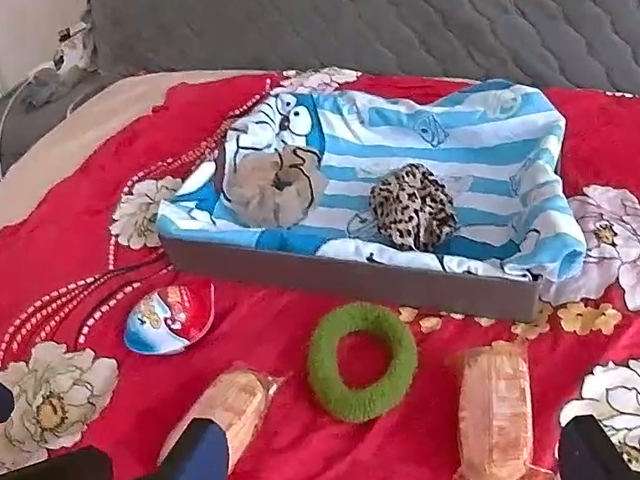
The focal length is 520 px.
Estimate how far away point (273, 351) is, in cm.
33.7
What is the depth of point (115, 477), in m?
0.27
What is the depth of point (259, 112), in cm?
49.9
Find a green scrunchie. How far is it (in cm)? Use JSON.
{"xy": [352, 405], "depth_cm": 28.0}
